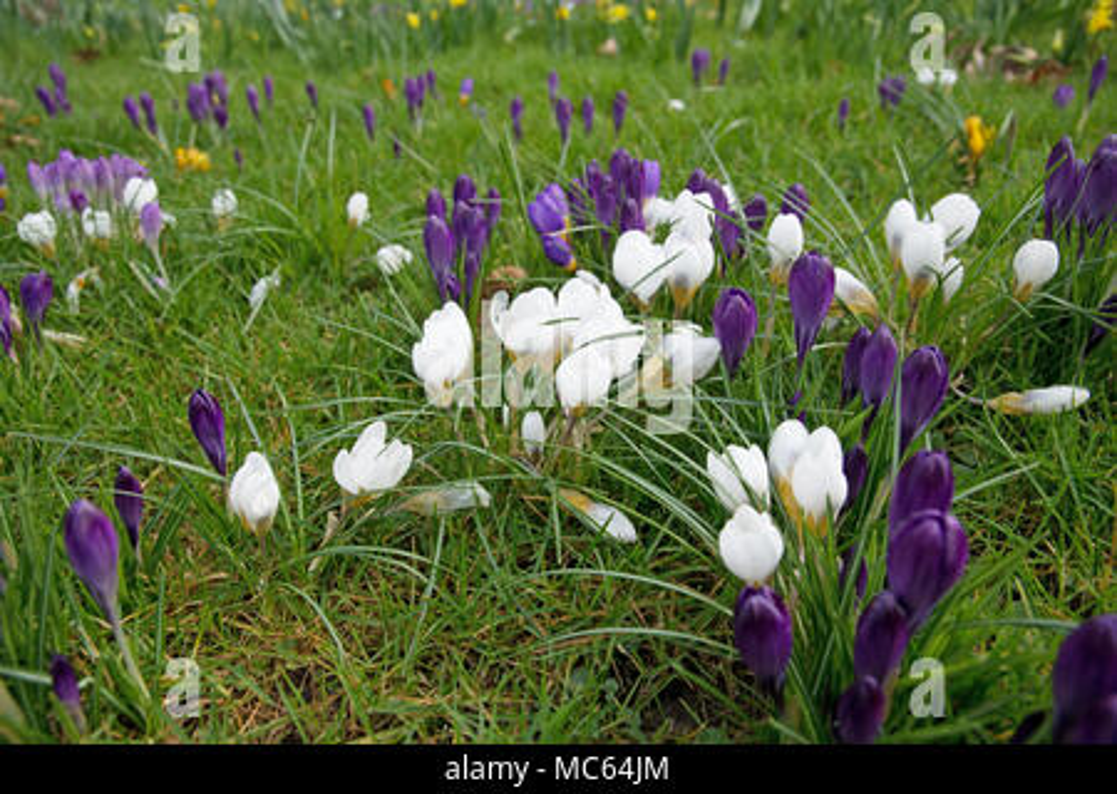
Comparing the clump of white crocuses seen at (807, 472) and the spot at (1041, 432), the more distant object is the spot at (1041, 432).
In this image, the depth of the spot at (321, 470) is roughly 23.2 in.
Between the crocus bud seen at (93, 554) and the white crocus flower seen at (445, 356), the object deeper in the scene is the white crocus flower.
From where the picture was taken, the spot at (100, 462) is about 23.3 in away.
